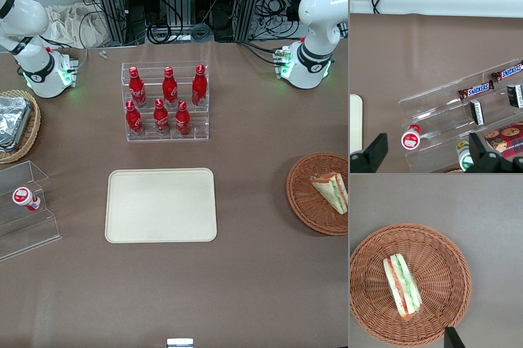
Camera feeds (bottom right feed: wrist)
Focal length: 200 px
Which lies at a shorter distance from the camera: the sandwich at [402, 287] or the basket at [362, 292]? sandwich
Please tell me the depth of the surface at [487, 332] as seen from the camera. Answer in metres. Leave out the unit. 0.547
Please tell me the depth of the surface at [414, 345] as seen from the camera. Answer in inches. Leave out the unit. 19.0
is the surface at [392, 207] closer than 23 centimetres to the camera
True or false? false
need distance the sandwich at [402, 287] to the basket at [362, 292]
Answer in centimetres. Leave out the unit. 13.5
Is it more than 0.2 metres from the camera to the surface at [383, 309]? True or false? true
